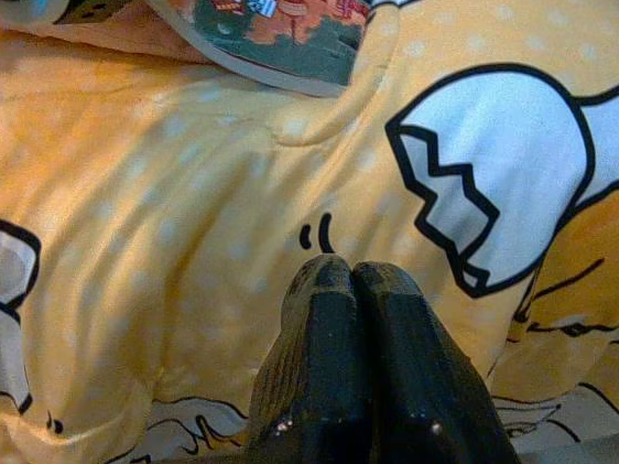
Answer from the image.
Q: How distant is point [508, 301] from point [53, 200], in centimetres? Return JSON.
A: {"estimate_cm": 25.5}
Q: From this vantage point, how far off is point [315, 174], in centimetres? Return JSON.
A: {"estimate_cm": 22.9}
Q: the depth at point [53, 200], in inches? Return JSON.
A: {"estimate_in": 9.6}
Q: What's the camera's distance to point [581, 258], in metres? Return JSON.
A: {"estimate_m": 0.250}
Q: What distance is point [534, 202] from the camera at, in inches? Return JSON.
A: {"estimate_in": 8.8}
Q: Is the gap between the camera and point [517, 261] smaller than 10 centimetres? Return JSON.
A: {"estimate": false}
